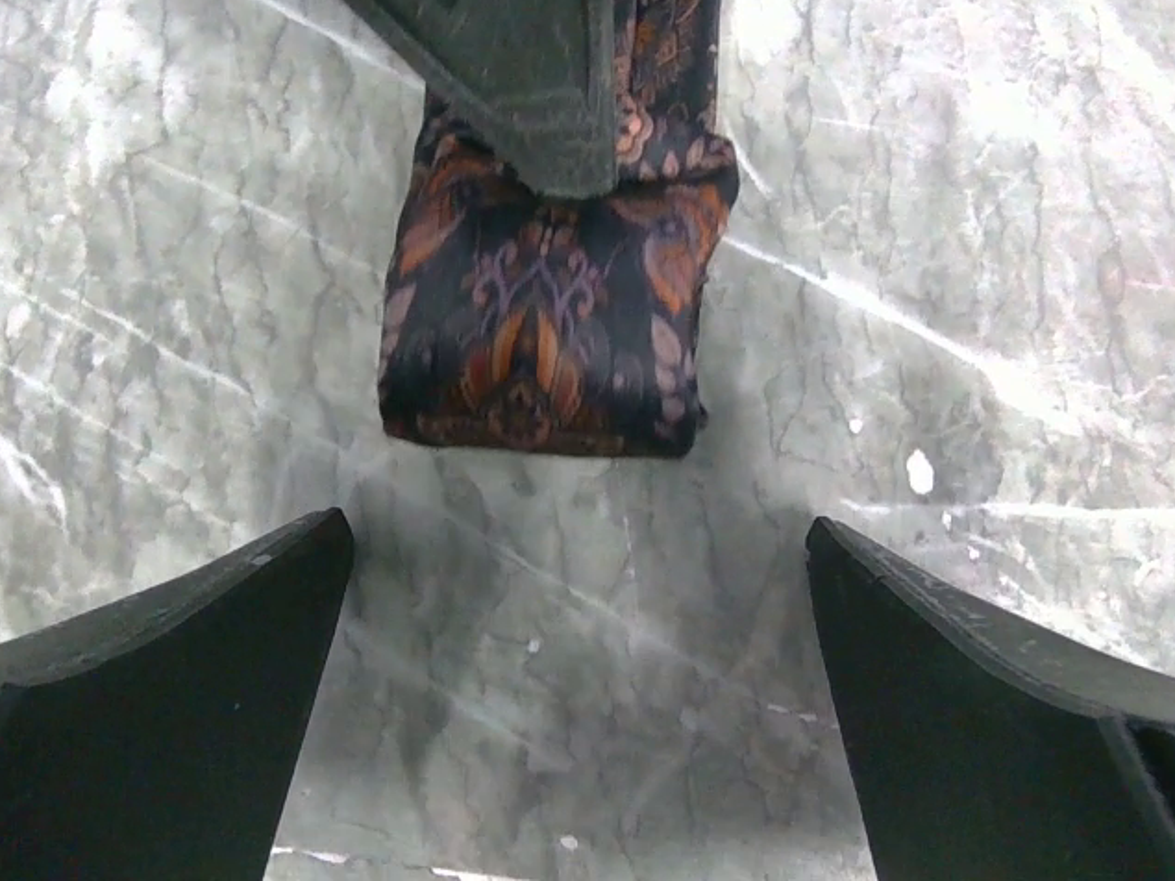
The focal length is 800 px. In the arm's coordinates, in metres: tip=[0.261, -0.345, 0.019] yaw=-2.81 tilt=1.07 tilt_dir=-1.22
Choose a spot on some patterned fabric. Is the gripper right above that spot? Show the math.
Patterned fabric: pixel (543, 287)
Where the gripper would land: (577, 537)
Error right in the picture ~ -0.004 m
Error up in the picture ~ 0.037 m
Picture right, in the arm's axes = (cos(yaw), sin(yaw)) = (cos(-2.81), sin(-2.81)) = (-0.946, -0.326)
Picture up, in the arm's axes = (-sin(yaw), cos(yaw)) = (0.326, -0.946)
Move = error right * picture right + error up * picture up = -0.004 * (-0.946, -0.326) + 0.037 * (0.326, -0.946) = (0.016, -0.034) m
New position = tip + move = (0.261, -0.345) + (0.016, -0.034) = (0.277, -0.379) m
Length of the move = sqrt(0.016**2 + (-0.034)**2) = 0.038 m
Lined up (within 0.02 m)? 0.038 >= 0.02, so no
